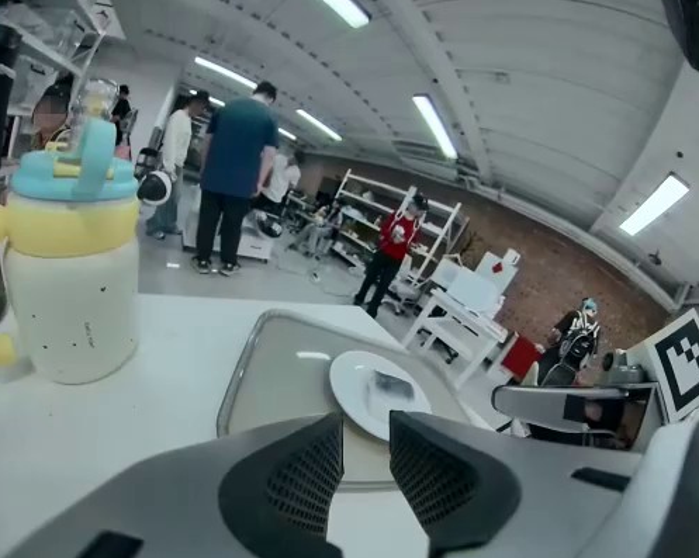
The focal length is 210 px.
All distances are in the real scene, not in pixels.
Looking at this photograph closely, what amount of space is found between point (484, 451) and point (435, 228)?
3.585 m

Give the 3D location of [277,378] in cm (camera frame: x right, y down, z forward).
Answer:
(-8.2, 11.0, 21.7)

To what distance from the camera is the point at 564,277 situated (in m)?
2.397

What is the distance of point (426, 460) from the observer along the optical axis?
2.50 inches

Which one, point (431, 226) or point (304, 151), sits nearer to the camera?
point (431, 226)

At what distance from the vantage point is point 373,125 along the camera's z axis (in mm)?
3565

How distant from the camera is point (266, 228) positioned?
2251 mm

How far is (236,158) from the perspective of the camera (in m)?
1.391

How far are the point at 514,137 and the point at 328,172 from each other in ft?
14.289

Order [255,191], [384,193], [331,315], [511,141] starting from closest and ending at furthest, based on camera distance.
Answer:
[331,315]
[255,191]
[511,141]
[384,193]

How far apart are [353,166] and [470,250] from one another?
3.438 metres

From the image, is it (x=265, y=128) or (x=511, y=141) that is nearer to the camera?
(x=265, y=128)

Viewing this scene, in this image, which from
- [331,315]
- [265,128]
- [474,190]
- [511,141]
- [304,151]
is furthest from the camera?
[304,151]

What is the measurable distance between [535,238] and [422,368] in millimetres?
3781

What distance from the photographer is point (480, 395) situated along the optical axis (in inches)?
79.77

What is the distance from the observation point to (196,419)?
0.441 ft

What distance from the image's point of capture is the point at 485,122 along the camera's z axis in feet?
6.769

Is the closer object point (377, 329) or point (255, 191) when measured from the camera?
point (377, 329)

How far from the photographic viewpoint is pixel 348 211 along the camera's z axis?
14.419 ft

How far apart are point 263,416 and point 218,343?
10.7 cm

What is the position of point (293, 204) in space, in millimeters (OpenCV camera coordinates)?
(-1373, -1827, 5089)

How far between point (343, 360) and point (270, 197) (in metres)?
2.972

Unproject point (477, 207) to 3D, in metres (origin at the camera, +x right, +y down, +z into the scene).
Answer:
(2.197, -1.308, 3.299)
